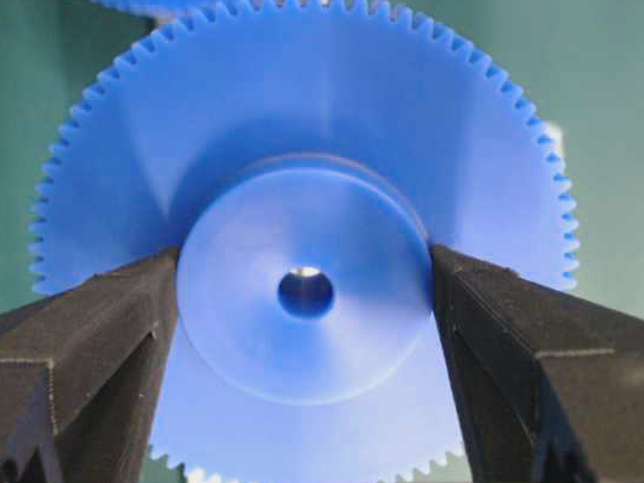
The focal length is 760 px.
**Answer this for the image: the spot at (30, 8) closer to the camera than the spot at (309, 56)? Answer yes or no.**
no

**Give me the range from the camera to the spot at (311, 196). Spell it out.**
fifteen centimetres

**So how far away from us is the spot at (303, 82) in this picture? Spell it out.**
fifteen centimetres

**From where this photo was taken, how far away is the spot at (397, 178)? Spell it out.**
sixteen centimetres

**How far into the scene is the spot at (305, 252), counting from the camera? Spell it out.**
fifteen centimetres

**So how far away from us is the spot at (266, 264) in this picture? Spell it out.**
fifteen centimetres

